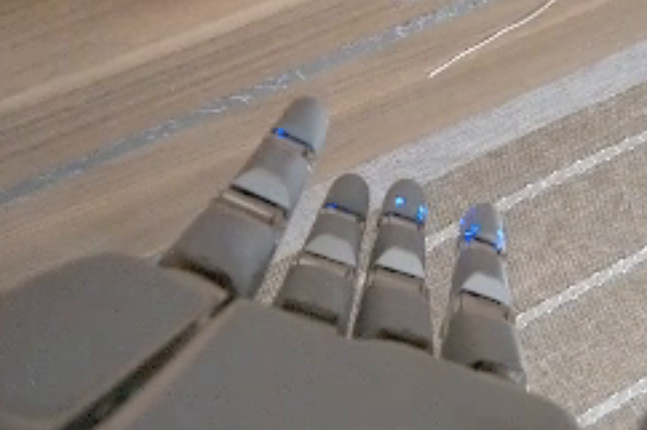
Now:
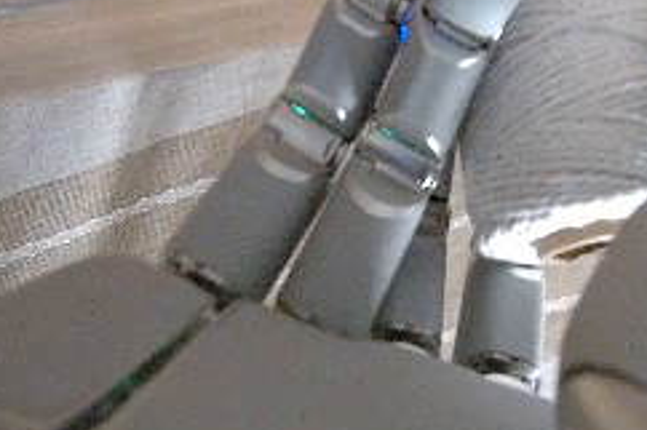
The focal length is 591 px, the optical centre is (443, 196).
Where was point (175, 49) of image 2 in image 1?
[164, 225]
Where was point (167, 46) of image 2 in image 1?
[156, 223]
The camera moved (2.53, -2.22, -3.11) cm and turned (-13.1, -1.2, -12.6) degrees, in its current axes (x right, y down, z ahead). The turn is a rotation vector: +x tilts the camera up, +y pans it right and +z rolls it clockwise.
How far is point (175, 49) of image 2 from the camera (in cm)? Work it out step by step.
Same point in image 1: (164, 225)
Lens distortion: small, but non-square pixels can throw off triangulation
Estimated depth ≈ 53.3 cm
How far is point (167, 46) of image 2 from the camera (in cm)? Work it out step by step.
Same point in image 1: (156, 223)
Lens distortion: small, but non-square pixels can throw off triangulation
Estimated depth ≈ 51.9 cm
